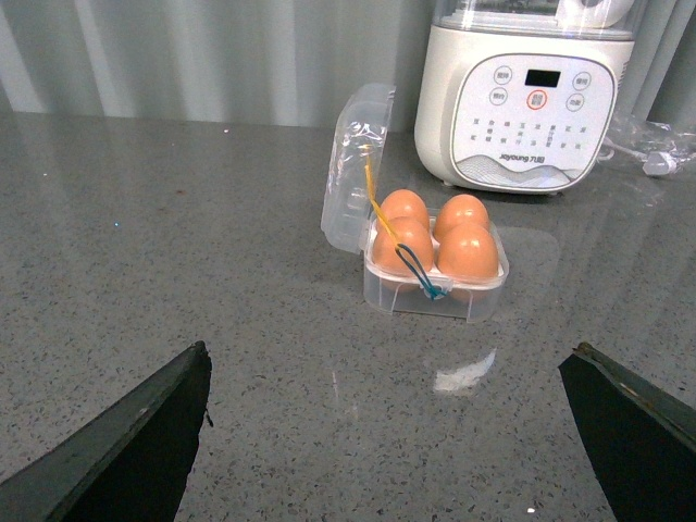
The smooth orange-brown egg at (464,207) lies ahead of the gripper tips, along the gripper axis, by 23 cm.
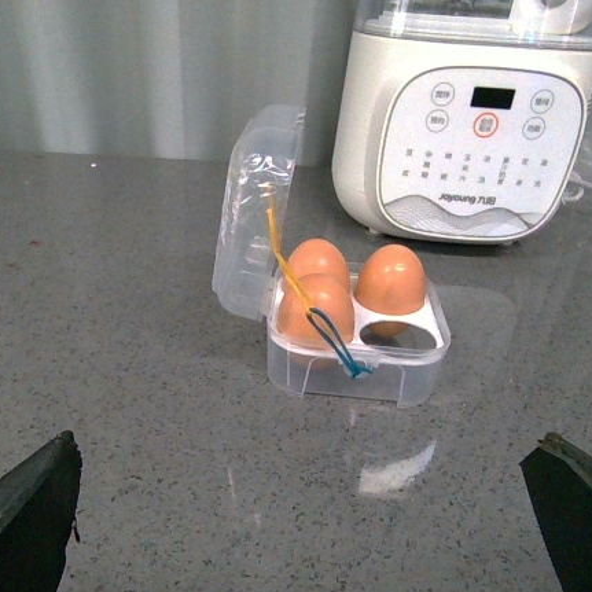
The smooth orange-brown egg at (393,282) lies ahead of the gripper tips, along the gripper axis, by 22 cm.
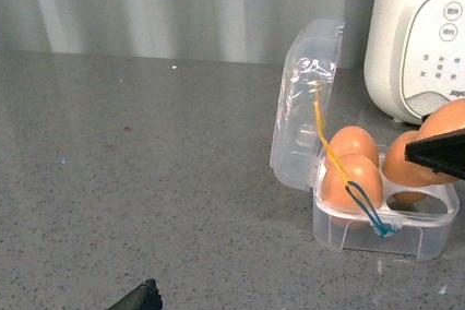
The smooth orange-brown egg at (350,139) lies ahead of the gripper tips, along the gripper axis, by 23 cm.
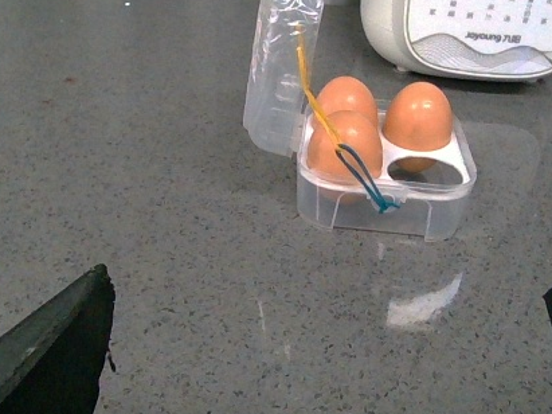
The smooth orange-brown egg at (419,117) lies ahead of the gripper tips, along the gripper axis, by 22 cm.
